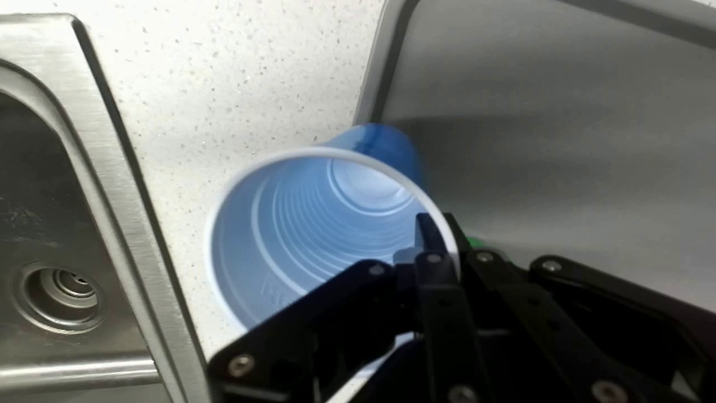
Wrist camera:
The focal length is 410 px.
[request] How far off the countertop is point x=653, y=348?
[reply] around 21.3 centimeters
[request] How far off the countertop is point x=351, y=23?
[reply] around 0.0 centimeters
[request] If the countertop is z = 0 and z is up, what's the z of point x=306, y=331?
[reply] around 21.2 centimeters
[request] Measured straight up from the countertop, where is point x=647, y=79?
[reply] around 0.0 centimeters
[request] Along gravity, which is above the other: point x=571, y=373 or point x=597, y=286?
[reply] point x=571, y=373
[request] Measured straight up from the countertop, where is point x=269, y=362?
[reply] around 22.1 centimeters
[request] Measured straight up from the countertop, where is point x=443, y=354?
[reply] around 22.7 centimeters
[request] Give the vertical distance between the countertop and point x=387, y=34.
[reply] around 1.7 centimeters
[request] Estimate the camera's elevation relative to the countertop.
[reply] around 28.3 centimeters
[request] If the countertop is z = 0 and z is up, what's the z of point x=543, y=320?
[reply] around 21.8 centimeters
